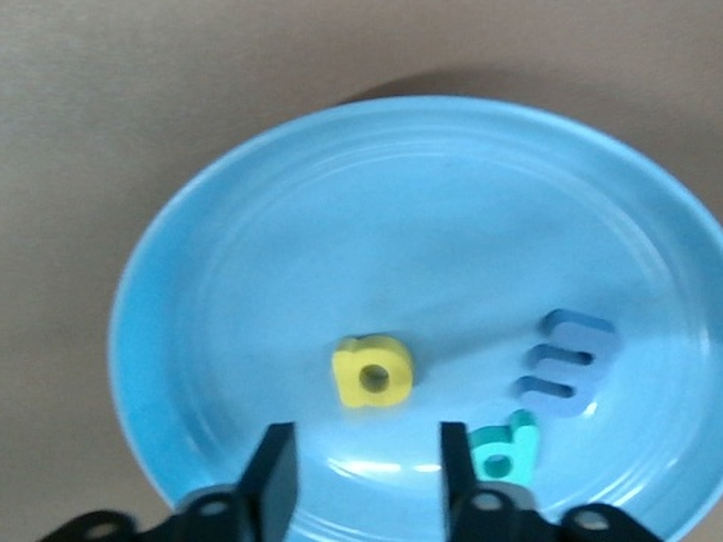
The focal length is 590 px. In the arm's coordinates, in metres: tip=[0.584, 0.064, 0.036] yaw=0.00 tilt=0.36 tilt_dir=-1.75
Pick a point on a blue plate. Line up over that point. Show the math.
Blue plate: at (416, 208)
Spot straight below the gripper: (379, 381)
Error right in the picture ≈ 0.012 m
Error up in the picture ≈ 0.058 m
Picture right, in the arm's axes = (cos(yaw), sin(yaw)) = (cos(0.00), sin(0.00)) = (1.000, 0.000)
Picture up, in the arm's axes = (-sin(yaw), cos(yaw)) = (0.000, 1.000)
Move = error right × picture right + error up × picture up = 0.012 × (1.000, 0.000) + 0.058 × (0.000, 1.000) = (0.012, 0.058) m
Goal = tip + move = (0.584, 0.064) + (0.012, 0.058) = (0.596, 0.122) m
Length of the move = √(0.012² + 0.058²) = 0.059 m
Already lined up (within 0.02 m)? 0.059 ≥ 0.02, so no
